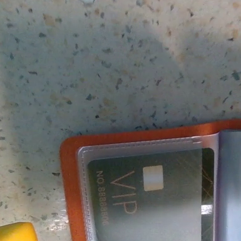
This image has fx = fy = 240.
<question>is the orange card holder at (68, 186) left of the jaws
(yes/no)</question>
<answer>Yes</answer>
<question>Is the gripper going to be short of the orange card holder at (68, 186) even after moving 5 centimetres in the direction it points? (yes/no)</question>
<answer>No</answer>
